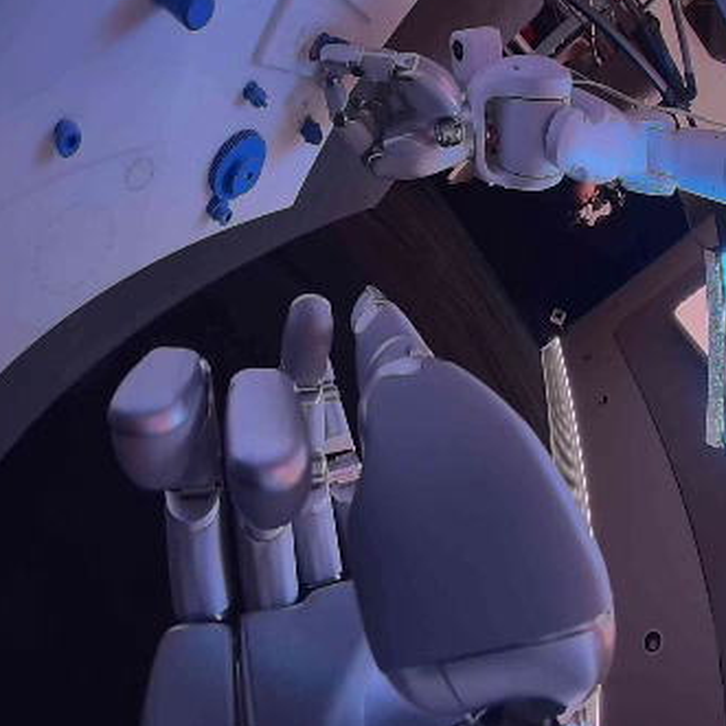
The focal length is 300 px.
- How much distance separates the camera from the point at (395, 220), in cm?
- 161.6cm
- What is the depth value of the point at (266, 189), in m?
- 0.329m
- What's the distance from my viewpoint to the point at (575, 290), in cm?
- 226.5cm
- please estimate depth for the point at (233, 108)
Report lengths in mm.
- 200mm
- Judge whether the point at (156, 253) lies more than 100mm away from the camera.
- Yes
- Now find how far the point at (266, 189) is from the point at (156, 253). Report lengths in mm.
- 145mm
